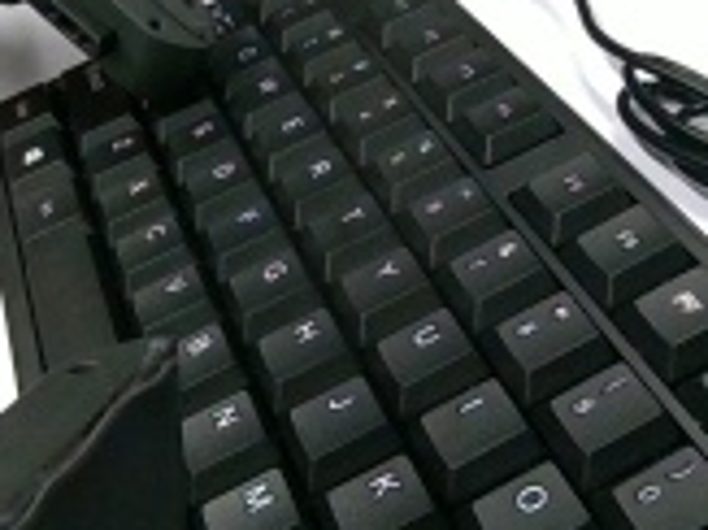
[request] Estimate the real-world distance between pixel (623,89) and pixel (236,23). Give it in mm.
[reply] My estimate is 106 millimetres.
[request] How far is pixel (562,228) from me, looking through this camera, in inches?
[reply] Roughly 7 inches.
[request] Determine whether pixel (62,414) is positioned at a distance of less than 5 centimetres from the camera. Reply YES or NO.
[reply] NO
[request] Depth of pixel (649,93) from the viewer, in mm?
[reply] Its depth is about 219 millimetres.
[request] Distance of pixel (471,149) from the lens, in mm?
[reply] About 203 millimetres from the camera.
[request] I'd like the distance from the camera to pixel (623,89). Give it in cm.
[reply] It's about 22 centimetres away.
